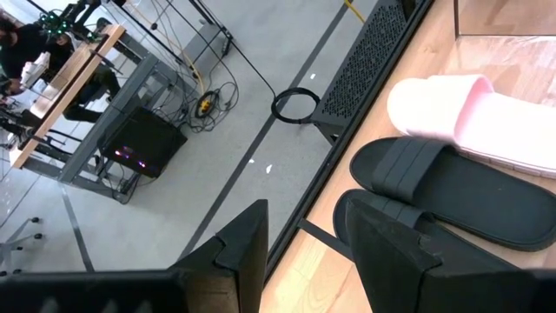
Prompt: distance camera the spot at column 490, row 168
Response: approx. 0.33 m

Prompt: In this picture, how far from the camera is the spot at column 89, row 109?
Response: approx. 2.47 m

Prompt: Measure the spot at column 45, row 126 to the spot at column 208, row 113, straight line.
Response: approx. 1.19 m

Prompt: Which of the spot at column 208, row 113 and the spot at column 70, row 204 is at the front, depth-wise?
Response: the spot at column 208, row 113

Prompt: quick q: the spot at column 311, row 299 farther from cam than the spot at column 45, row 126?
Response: no

